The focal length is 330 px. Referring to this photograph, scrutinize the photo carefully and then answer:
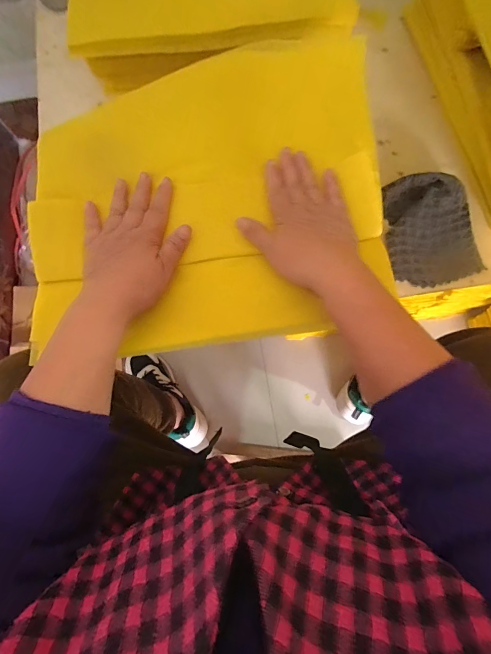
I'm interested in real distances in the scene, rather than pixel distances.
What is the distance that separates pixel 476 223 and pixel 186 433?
62.0 centimetres

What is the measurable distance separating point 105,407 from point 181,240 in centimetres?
17.6

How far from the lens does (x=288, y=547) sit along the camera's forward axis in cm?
19.5

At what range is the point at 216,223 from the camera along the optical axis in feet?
1.166

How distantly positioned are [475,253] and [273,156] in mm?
274

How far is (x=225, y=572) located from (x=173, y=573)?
0.138 ft

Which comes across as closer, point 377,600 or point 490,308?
point 377,600

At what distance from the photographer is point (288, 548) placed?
0.195 metres

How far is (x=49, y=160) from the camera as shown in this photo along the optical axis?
37.2cm

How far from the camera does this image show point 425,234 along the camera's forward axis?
16.48 inches

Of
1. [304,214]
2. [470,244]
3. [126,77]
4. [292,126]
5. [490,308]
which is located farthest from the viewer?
[490,308]

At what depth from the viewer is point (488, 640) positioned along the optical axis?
13.9cm

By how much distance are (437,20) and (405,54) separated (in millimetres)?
53

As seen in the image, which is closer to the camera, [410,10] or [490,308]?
[410,10]

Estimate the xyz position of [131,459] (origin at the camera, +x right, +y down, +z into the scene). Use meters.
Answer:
(-0.133, 0.155, 0.388)

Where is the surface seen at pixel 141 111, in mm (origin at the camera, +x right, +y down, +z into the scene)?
(-116, -241, 373)

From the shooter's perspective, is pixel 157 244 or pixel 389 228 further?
pixel 389 228

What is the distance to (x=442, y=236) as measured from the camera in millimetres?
418

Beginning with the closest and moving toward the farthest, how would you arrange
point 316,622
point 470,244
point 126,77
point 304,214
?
point 316,622
point 304,214
point 470,244
point 126,77

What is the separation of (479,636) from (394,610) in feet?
0.127

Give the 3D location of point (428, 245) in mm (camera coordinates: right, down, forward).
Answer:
(229, -102, 417)

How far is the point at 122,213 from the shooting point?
35.6cm

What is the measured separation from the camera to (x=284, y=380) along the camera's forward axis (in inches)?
31.60
